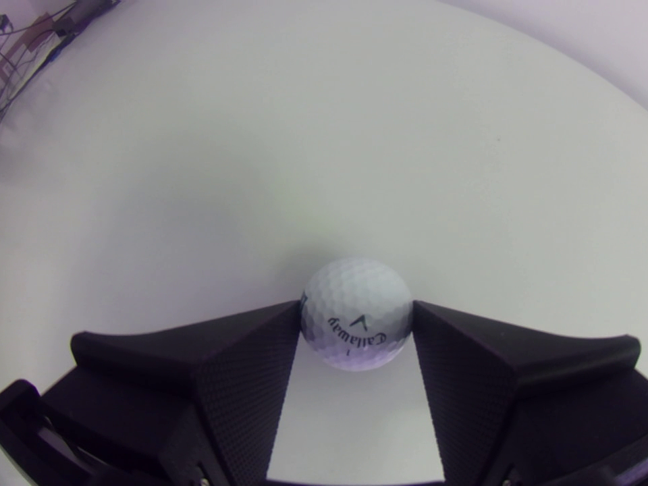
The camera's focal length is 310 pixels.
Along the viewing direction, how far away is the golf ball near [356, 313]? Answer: 4.7 in
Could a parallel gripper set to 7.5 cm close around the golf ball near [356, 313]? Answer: Yep
